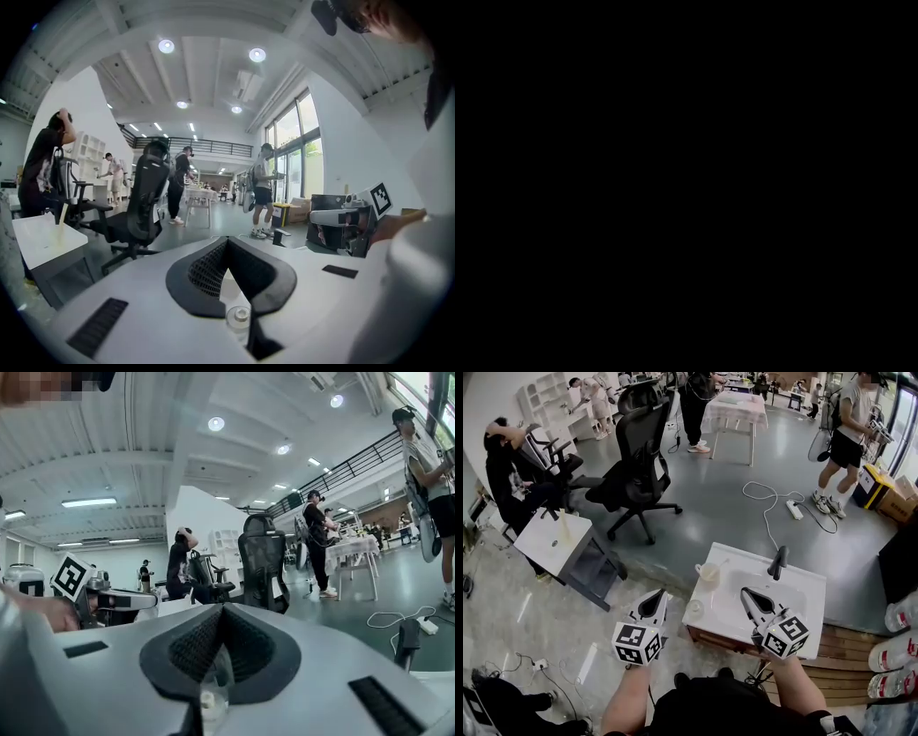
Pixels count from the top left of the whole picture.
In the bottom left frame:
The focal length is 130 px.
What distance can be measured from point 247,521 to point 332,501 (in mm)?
5304

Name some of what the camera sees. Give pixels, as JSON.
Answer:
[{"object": "clear container", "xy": [213, 688]}]

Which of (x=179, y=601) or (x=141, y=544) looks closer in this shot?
(x=179, y=601)

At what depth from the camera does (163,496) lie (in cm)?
276.4

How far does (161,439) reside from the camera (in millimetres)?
1301

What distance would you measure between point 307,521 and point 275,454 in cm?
571.3

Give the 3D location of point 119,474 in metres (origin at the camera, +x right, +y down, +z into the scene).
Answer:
(-1.890, -1.344, 1.646)

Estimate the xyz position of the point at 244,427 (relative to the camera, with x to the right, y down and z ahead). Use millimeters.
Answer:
(703, -4827, 3728)

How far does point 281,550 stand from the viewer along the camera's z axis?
1.136 metres

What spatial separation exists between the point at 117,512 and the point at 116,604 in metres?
3.894

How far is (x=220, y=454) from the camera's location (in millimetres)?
5049

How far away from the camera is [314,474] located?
175.89 inches

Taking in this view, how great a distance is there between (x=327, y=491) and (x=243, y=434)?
4.101 m

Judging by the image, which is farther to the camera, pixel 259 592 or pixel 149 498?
pixel 149 498

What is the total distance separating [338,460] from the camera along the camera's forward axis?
340.7cm

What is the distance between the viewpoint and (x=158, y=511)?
3.213 m

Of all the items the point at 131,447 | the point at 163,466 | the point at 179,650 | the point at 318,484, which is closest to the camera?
the point at 179,650

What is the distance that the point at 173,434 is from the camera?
1282 mm
